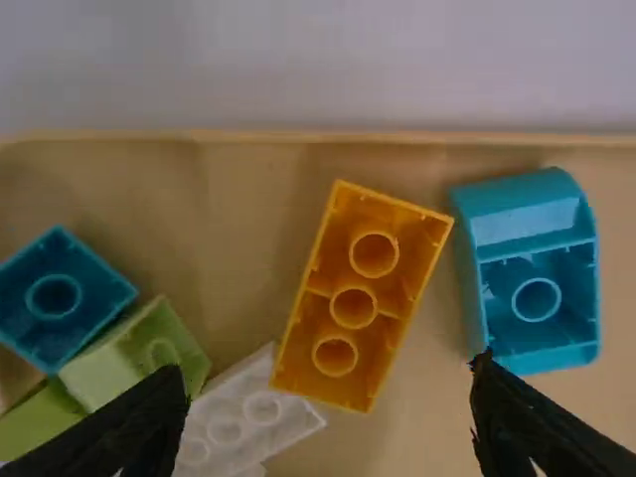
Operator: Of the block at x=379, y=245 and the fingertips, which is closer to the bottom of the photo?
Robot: the fingertips
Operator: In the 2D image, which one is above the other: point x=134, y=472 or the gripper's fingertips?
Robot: the gripper's fingertips
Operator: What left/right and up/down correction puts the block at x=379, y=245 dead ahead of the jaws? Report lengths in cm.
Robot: right: 1.5 cm, then up: 2.2 cm
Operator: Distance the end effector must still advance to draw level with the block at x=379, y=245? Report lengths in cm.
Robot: 3.0 cm
